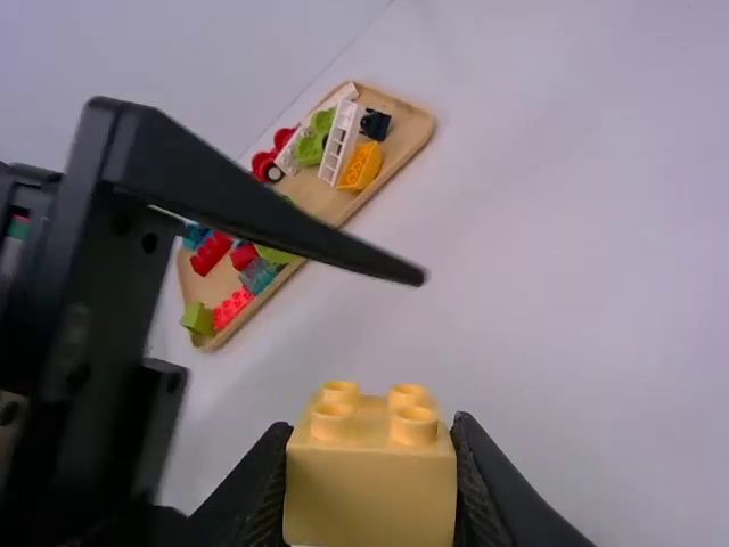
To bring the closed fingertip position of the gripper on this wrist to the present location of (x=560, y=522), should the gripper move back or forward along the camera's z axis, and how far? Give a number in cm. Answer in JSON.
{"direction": "back", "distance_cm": 3.9}

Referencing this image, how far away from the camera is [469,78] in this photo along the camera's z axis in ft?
1.644

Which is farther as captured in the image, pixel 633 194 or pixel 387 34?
pixel 387 34

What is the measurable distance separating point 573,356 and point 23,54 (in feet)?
2.470

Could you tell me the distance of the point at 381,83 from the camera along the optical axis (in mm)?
619

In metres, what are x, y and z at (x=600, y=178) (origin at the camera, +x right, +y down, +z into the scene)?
(0.176, -0.075, 0.333)

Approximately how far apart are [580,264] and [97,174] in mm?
292

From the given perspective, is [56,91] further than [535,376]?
Yes

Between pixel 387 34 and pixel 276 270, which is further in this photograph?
pixel 387 34

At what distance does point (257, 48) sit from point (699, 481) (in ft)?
2.475

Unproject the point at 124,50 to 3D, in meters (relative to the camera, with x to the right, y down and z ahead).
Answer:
(-0.347, -0.328, 0.636)

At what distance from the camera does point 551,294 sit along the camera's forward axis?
306 millimetres

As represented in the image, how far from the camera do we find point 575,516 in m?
0.232

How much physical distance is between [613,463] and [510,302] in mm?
121

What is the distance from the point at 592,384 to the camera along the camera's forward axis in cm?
26.1

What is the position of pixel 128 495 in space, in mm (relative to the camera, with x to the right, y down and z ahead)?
(-76, 69, 141)

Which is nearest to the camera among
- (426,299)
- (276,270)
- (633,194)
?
(633,194)

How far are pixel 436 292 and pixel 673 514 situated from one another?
20.5 centimetres

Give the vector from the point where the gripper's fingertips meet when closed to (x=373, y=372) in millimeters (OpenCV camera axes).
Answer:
(5, 40, 265)

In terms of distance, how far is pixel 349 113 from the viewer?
519mm

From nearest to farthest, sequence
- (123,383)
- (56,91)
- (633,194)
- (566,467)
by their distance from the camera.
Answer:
(123,383) → (566,467) → (633,194) → (56,91)

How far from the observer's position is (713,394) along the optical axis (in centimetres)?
22.6

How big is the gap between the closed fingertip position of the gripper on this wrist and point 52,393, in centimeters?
7.4

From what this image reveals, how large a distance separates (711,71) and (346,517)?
40.8cm

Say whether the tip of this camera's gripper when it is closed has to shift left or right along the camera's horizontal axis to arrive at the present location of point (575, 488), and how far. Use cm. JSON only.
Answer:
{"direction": "right", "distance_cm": 11.2}

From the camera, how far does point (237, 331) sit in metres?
0.500

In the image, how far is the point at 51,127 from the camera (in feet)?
2.116
